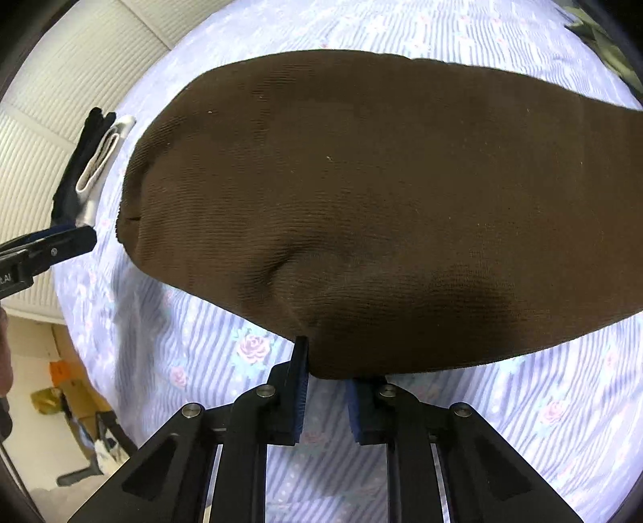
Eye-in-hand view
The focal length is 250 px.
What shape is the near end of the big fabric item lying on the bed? It is broad and rounded, like a blunt curve.
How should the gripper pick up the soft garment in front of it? It should pinch a fold of the fabric gently and lift slowly so the cloth doesn't slip or stretch.
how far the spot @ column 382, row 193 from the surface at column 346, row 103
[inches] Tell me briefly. Roughly 2.1 inches.
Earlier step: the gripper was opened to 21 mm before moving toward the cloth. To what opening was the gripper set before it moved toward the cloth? It was set to 21 mm.
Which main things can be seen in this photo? Brown ribbed cloth, floral striped bedding, black grippers, folded dark and white fabric
